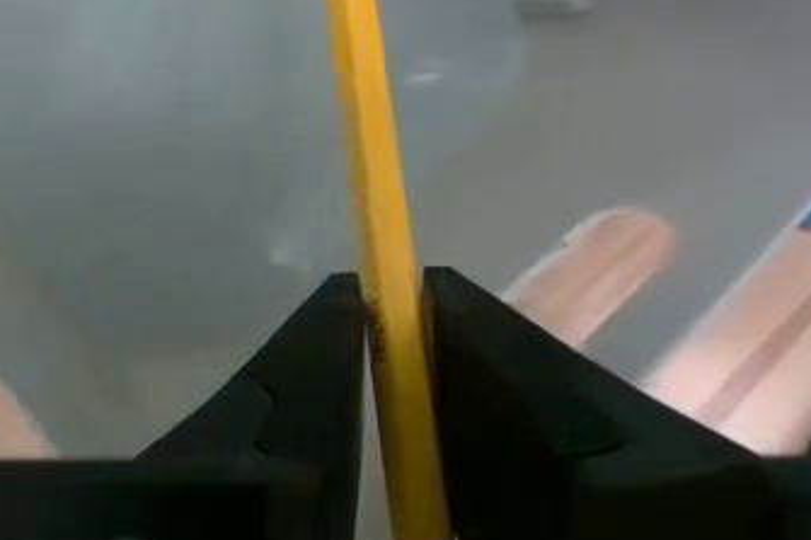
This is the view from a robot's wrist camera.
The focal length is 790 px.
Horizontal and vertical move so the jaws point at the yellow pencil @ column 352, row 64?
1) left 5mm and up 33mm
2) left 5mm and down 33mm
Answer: 1)
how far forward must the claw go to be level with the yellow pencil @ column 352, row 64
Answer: 6mm
